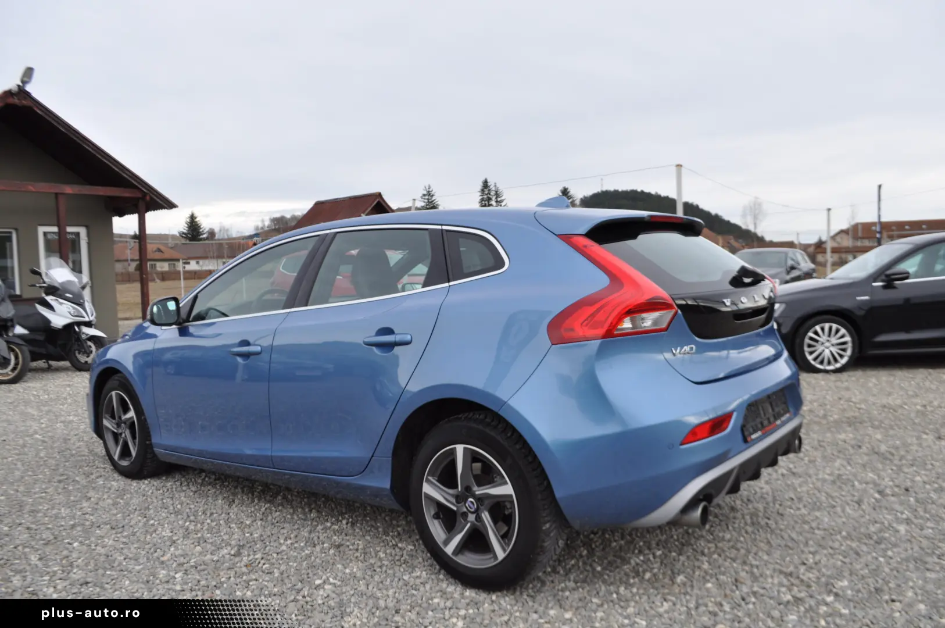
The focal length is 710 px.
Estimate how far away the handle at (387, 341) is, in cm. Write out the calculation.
Edges: (363, 343), (412, 338)
Physical size ≈ 19.1 cm
Size in pixels = √((412 − 363)² + (343 − 338)²) = 49 px
Distance from the camera = focal length × physical size / size in pixels = 710 × 19.1 / 49 = 276.8 cm
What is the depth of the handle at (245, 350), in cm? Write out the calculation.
Edges: (230, 353), (261, 349)
Physical size ≈ 14.8 cm
Size in pixels = √((261 − 230)² + (353 − 349)²) = 31 px
Distance from the camera = focal length × physical size / size in pixels = 710 × 14.8 / 31 = 339.0 cm
